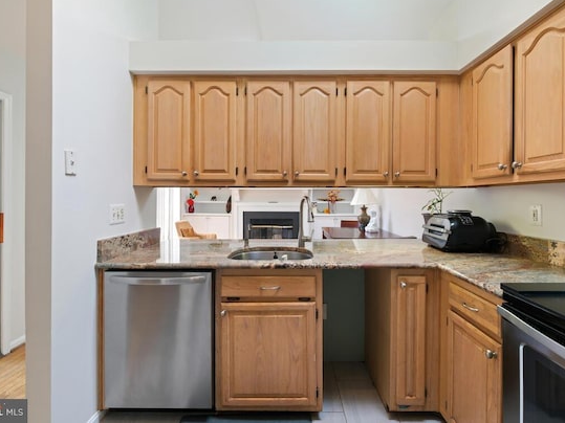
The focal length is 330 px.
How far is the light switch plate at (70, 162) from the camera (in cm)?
163.1
